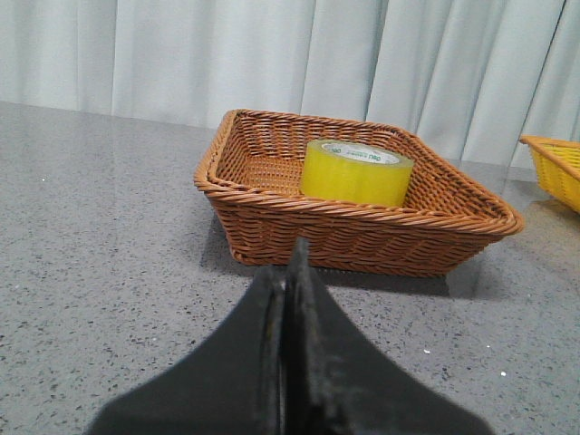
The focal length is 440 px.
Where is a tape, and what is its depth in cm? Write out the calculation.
Location: (345, 171)
Edges: (304, 165), (409, 180)
Apparent size = √((409 − 304)² + (180 − 165)²) = 106 px
Actual size ≈ 10.5 cm
Distance = focal length × actual size ÷ apparent size = 440 × 10.5 ÷ 106 = 43.6 cm
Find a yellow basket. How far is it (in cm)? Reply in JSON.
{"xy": [556, 158], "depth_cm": 57.1}
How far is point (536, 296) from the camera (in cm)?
35.5
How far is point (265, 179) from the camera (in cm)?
51.7
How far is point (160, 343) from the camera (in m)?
0.245
